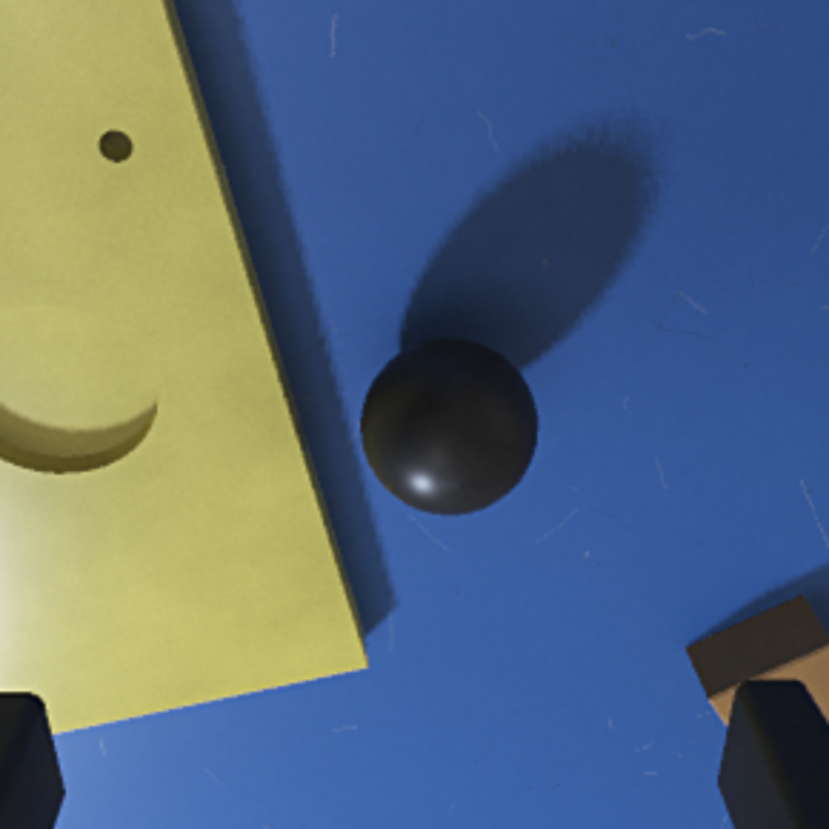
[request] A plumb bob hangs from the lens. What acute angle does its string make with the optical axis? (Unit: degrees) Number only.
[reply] 38
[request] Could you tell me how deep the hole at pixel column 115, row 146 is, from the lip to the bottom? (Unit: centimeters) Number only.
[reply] 0.8
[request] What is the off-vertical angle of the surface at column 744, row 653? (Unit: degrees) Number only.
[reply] 0
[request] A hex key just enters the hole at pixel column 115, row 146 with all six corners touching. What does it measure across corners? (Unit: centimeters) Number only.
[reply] 0.6
